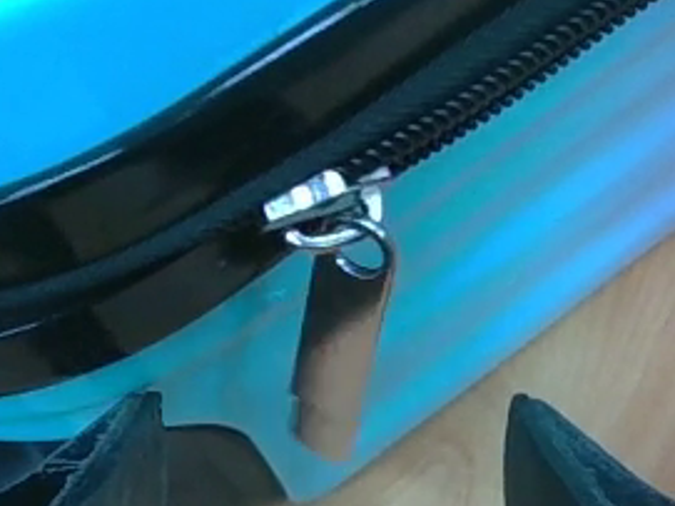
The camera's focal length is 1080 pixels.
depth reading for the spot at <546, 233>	18.7 centimetres
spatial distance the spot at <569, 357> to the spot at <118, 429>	13.0 centimetres
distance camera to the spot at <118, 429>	12.4 centimetres
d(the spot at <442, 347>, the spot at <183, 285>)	8.3 centimetres
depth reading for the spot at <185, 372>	14.9 centimetres
